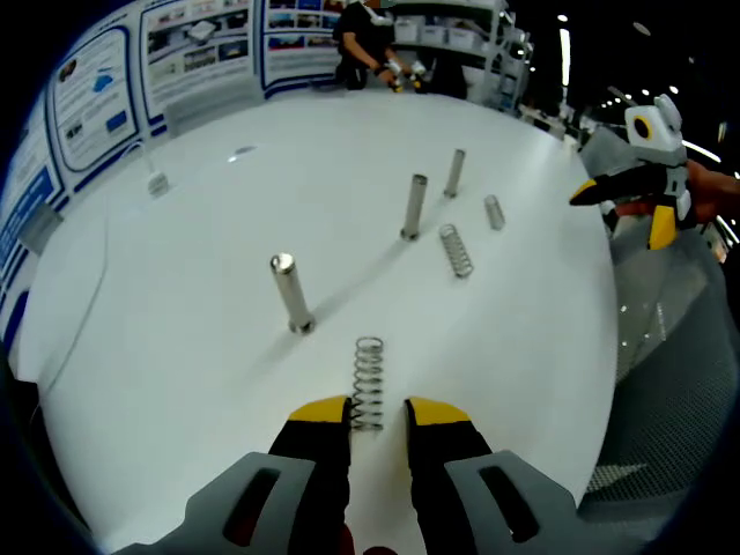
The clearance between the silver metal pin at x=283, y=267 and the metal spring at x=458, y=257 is 10.9 centimeters.
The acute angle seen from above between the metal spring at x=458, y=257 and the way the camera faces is 7 deg.
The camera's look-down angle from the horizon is 49 deg.
